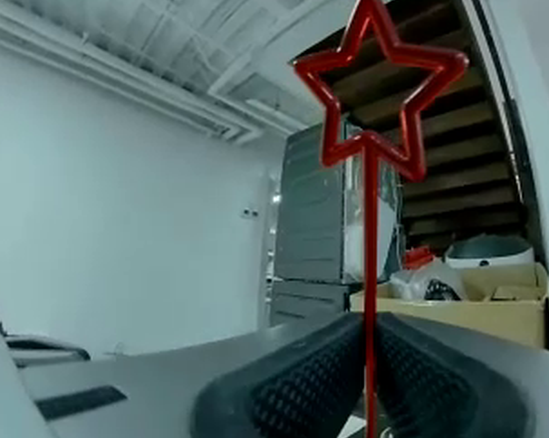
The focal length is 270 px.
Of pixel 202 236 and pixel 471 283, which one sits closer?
pixel 471 283

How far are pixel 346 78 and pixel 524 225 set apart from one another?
206.9cm

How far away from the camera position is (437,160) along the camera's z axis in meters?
1.901

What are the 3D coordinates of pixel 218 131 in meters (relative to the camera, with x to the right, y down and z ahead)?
(-0.634, -0.923, 2.996)

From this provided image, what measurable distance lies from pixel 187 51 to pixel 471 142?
255.5 centimetres

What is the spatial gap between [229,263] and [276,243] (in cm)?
165.1

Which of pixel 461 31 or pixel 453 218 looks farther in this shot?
pixel 453 218

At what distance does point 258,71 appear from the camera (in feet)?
6.737

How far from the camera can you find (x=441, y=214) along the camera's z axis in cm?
243.4

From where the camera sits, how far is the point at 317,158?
1.421m

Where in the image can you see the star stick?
[368,245]

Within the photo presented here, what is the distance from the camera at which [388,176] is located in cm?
146.7

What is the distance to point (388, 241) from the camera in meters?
1.335

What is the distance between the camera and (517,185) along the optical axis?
162.1 centimetres

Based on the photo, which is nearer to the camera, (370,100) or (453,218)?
(370,100)

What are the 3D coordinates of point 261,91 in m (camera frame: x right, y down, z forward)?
(-0.174, -1.218, 2.569)

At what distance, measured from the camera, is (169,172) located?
2.831 metres

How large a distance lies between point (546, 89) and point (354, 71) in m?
1.560
